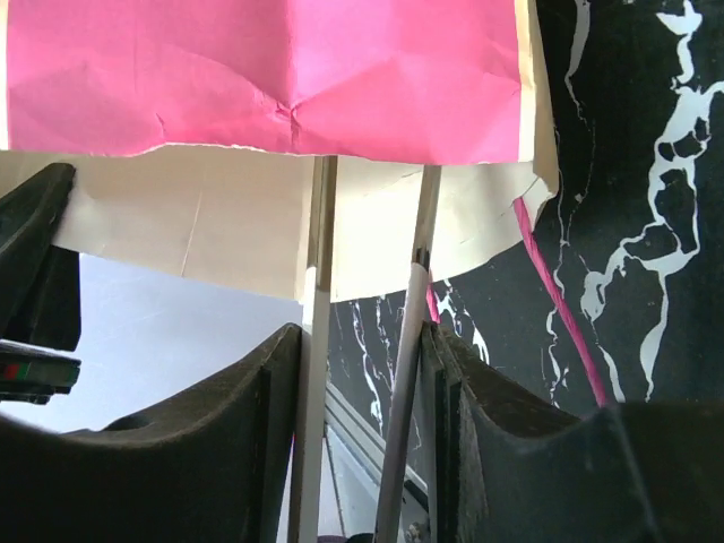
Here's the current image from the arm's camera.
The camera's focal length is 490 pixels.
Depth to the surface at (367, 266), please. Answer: Approx. 21.7cm.
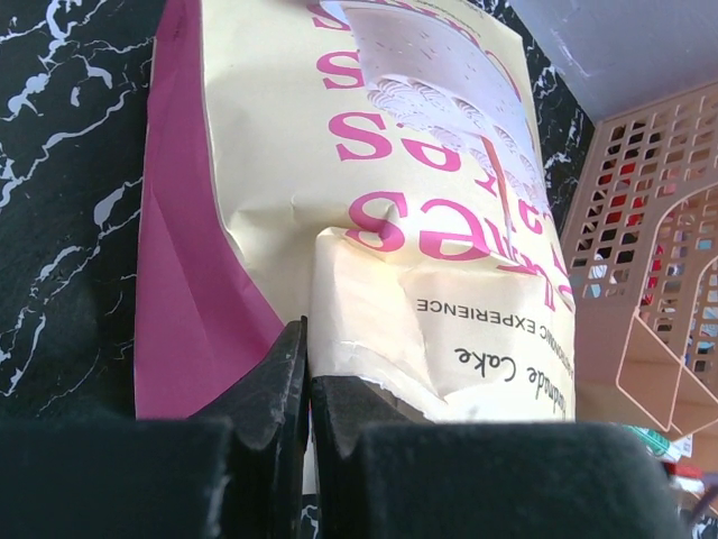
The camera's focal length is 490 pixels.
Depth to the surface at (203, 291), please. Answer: Approx. 15.9cm.
